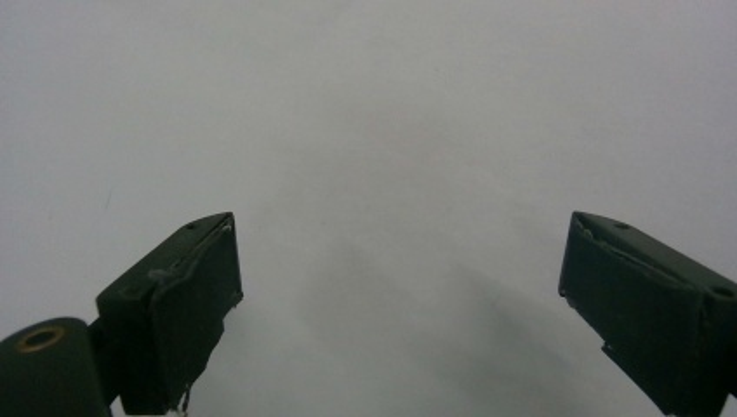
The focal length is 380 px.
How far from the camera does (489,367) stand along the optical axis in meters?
0.114

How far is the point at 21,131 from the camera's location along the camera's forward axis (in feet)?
0.518

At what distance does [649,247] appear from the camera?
72 mm

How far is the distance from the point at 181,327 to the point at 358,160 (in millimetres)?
96

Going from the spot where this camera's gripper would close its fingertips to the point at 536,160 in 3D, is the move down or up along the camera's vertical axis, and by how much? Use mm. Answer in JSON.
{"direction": "up", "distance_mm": 25}

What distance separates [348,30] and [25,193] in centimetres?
15.3

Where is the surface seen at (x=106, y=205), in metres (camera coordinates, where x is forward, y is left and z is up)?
(0.140, 0.098, 0.001)

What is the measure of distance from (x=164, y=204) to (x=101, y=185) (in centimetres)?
2.8

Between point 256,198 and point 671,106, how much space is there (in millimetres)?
178

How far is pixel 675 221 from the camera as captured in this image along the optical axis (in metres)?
0.135

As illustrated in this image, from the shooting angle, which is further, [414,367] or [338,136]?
[338,136]

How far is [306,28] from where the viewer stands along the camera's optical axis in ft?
0.618

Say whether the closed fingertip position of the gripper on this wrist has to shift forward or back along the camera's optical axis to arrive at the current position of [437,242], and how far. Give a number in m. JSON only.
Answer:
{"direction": "forward", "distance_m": 0.021}

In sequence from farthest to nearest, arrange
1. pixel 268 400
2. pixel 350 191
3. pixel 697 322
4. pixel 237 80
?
pixel 237 80
pixel 350 191
pixel 268 400
pixel 697 322

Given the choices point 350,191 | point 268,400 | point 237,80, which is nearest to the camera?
point 268,400

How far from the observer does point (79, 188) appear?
14.4 centimetres

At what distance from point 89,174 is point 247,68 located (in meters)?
0.079

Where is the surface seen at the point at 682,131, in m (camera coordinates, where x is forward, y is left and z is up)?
(0.154, -0.129, 0.032)

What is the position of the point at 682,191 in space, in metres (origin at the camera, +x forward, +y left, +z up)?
(0.141, -0.118, 0.006)

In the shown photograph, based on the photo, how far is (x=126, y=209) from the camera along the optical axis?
0.458ft

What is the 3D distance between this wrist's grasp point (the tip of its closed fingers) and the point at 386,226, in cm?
2.4

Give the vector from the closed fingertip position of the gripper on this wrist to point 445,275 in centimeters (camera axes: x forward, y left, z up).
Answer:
(1.5, -1.7, -1.6)

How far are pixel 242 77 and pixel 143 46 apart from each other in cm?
5.7

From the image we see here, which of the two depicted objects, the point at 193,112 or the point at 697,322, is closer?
the point at 697,322

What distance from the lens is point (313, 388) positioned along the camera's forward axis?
111mm

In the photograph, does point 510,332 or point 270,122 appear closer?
point 510,332

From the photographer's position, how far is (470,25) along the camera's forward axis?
0.620 ft
